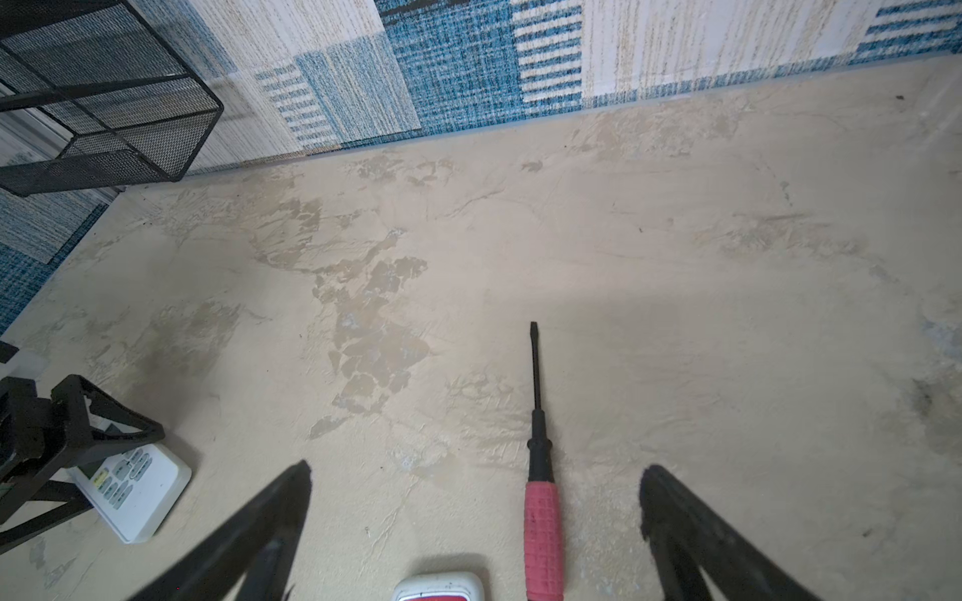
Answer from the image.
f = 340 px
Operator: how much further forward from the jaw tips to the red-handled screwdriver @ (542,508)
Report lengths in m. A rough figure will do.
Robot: The red-handled screwdriver @ (542,508): 0.06 metres.
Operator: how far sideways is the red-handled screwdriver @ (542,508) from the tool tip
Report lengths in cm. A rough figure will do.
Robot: Maybe 4 centimetres right.
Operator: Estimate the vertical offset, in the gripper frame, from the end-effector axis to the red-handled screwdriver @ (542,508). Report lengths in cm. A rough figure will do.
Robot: It's 10 centimetres down.
